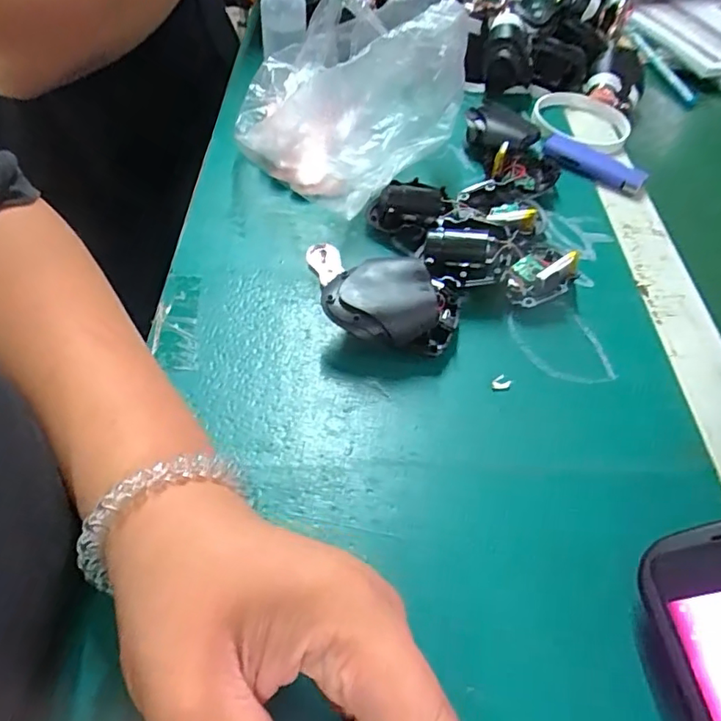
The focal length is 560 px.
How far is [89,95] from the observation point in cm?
66.6

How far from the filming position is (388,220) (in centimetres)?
37.0

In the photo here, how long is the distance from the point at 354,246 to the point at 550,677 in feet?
0.900

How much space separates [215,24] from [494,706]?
0.643 m

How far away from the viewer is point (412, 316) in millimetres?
301

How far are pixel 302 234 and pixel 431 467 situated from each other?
7.46 inches

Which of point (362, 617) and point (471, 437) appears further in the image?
point (471, 437)

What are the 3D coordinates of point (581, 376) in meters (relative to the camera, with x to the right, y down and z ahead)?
(0.125, 0.009, 0.316)

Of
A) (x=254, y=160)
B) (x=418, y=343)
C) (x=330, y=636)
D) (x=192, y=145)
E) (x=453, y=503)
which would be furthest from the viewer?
(x=192, y=145)

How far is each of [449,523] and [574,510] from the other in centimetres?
6.1

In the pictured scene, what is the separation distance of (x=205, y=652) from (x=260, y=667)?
15mm

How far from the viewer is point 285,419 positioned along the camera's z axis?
288mm

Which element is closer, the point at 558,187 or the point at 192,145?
the point at 558,187

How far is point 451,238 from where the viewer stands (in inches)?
13.47

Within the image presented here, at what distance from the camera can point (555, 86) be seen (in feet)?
1.719

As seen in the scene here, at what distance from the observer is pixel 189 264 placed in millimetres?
356

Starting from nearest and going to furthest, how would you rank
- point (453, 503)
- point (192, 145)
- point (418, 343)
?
1. point (453, 503)
2. point (418, 343)
3. point (192, 145)

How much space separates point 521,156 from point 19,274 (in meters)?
0.361

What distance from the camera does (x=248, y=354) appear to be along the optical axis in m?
0.312

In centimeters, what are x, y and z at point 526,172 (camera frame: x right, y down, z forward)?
(12.6, -14.3, 42.6)

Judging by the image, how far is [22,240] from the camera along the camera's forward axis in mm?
242

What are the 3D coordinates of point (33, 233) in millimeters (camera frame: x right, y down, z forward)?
(-146, -57, 250)
